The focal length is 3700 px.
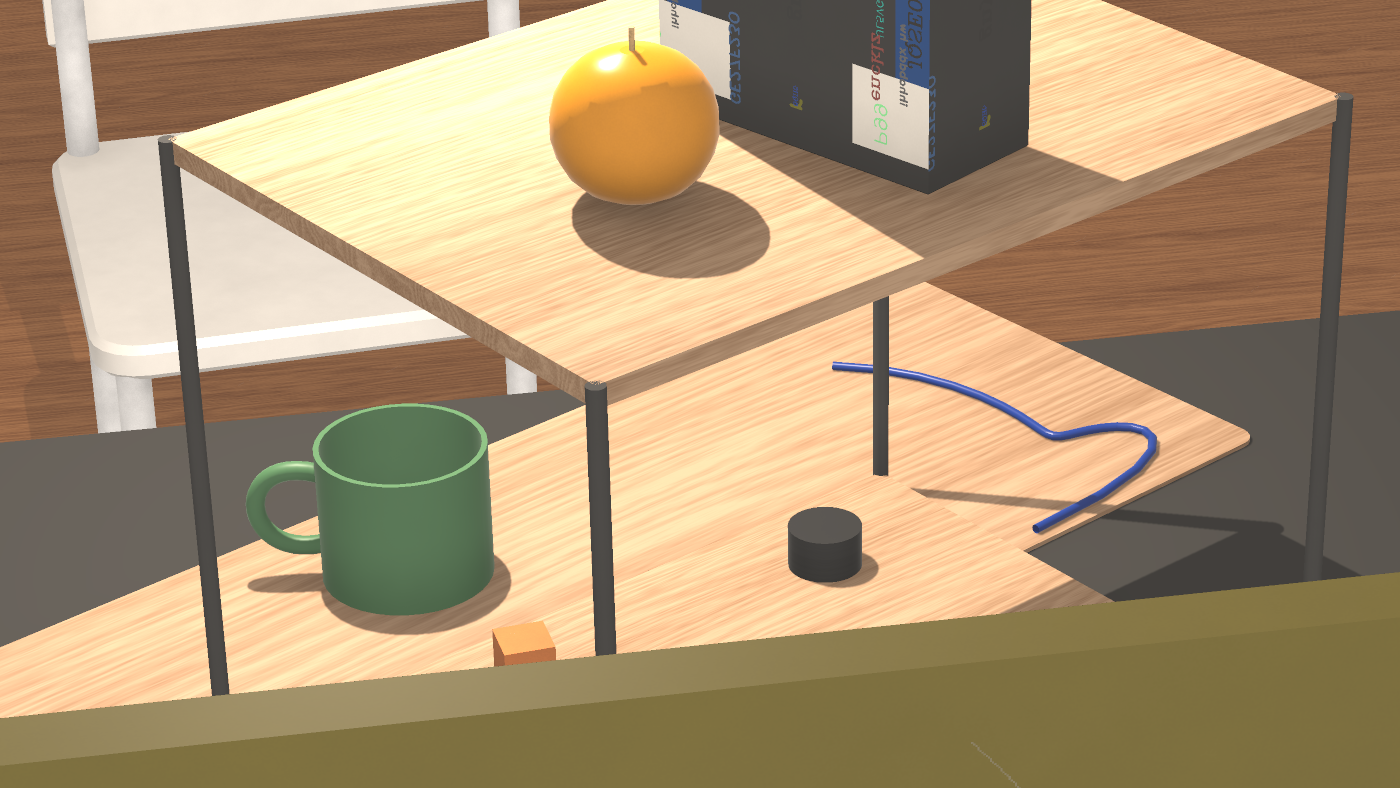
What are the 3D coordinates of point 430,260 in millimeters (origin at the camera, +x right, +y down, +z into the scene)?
(-110, -54, 1506)

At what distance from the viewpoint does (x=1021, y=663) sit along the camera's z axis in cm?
86.4

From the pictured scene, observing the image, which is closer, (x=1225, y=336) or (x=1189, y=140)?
(x=1189, y=140)

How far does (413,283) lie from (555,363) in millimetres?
95

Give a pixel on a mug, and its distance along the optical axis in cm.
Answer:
(393, 524), 187.1 cm

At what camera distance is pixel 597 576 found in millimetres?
1441

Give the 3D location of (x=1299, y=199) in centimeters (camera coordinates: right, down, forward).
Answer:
(67.9, -22.0, 419.4)

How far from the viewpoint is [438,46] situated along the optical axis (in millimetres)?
4648

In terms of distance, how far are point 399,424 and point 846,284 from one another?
0.52m

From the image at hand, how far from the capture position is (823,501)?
6.462ft

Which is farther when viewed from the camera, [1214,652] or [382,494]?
[382,494]

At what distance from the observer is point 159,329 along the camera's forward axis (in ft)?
9.64

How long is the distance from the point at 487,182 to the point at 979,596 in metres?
0.43

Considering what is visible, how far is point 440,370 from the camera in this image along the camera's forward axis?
12.684 ft

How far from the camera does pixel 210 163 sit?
5.235ft

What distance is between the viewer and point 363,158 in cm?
159.7

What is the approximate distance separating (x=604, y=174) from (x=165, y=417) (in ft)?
7.63
